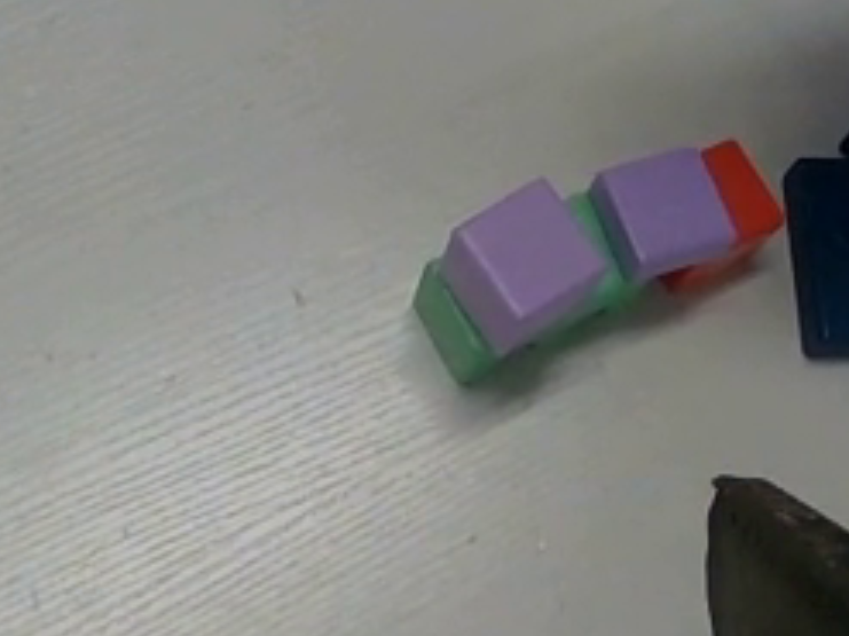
[request] Compared with 2 centimeters, is the lilac cube at (524, 269) narrower?
[reply] No.
[request] Horizontal direction for moving the lilac cube at (524, 269) to the blue block at (847, 235)? (left/right)
[reply] right
[request] From the camera's view, compared with the blue block at (847, 235), is the green brick at (462, 348) right or left?
[reply] left
[request] Which direction on screen, down or up, brings the green brick at (462, 348) to the blue block at (847, 235)?
[reply] up
